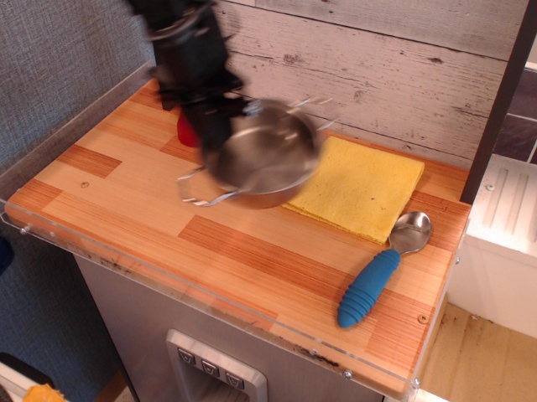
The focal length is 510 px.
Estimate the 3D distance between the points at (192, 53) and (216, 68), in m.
0.025
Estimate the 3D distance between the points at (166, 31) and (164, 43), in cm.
1.6
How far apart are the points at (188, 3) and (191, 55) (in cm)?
4.0
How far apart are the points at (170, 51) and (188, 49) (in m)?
0.014
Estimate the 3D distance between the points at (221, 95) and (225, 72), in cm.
2.0
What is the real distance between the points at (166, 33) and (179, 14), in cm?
1.6
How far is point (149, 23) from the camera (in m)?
0.361
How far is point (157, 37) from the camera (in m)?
0.360
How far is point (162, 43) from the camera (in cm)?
37.5
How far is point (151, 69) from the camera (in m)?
0.429
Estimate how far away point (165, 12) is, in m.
0.355
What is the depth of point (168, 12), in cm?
35.5
